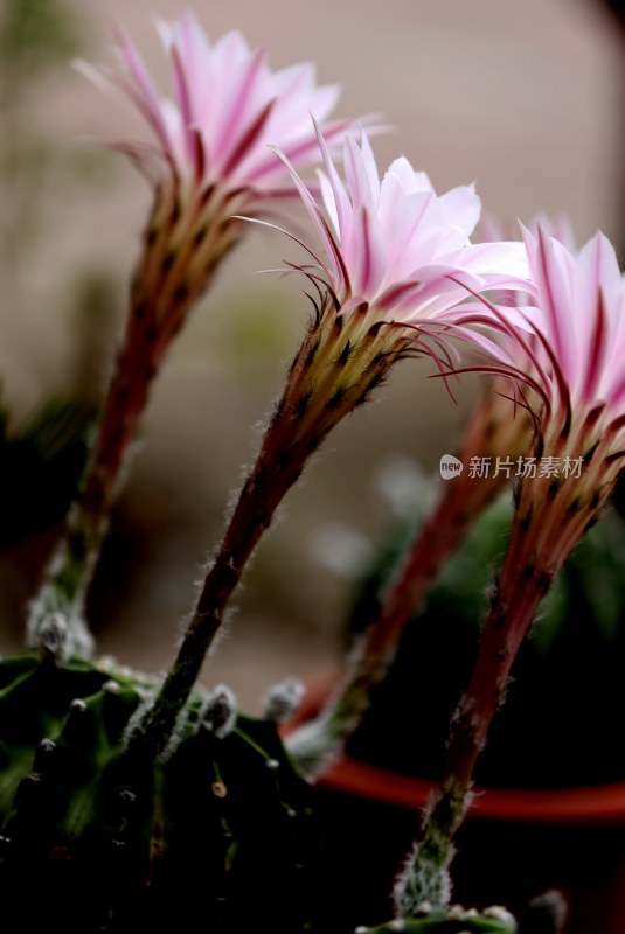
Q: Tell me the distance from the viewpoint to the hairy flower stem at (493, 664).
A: 44 centimeters
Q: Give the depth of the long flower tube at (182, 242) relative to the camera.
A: 53 centimeters
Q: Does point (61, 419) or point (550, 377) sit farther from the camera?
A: point (61, 419)
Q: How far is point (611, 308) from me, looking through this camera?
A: 41 centimeters
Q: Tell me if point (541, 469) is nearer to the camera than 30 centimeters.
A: nope
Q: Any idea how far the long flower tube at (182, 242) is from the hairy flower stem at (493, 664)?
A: 18 centimeters
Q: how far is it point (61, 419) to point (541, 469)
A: 22 centimeters
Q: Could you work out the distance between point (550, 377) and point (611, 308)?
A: 3 centimeters
